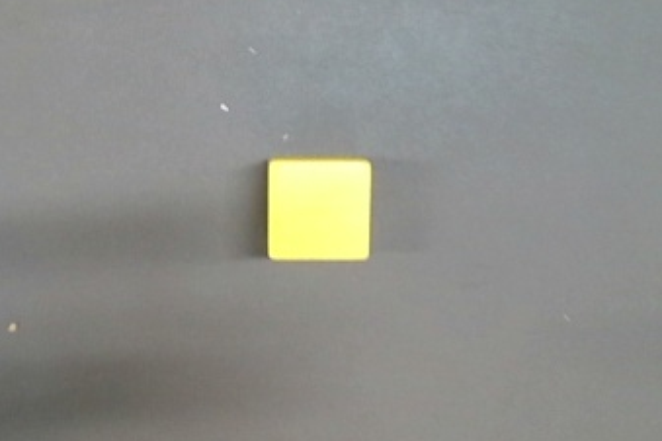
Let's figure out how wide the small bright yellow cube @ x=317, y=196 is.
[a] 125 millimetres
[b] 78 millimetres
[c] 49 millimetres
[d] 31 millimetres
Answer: c
